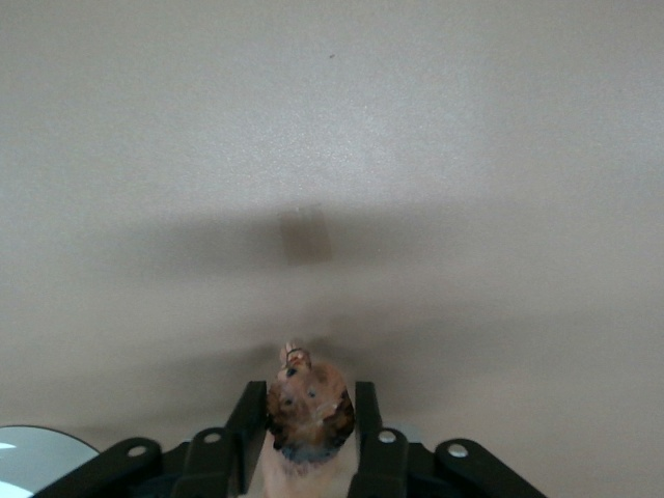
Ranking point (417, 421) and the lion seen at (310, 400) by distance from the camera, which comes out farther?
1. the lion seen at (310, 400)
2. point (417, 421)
2

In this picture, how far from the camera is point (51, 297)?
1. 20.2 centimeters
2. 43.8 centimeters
1

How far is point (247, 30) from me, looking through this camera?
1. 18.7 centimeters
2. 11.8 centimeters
1

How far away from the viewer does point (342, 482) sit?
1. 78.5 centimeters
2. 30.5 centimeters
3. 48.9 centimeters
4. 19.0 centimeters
4

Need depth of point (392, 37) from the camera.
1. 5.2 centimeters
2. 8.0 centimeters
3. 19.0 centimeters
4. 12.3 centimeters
3

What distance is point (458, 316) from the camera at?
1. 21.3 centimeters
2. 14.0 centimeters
1

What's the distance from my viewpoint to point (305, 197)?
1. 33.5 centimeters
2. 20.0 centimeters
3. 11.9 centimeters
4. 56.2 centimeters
2

